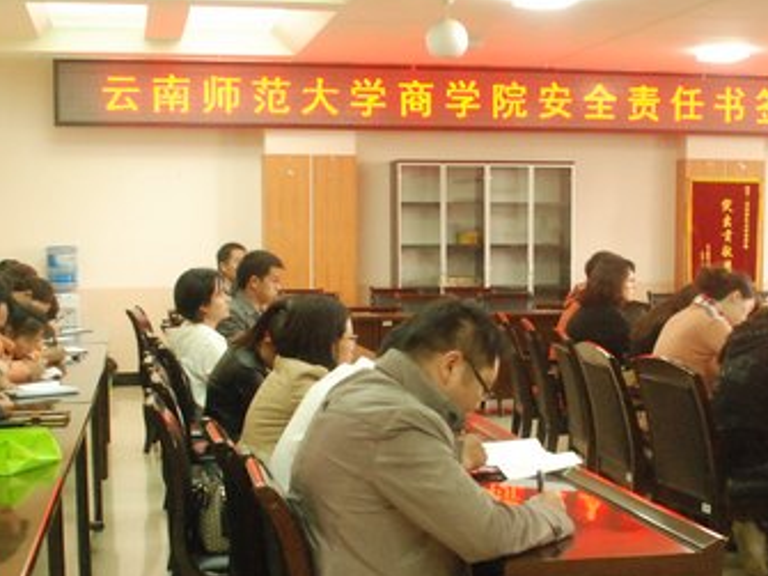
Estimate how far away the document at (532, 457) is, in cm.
381.5
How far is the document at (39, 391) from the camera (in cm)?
557.8
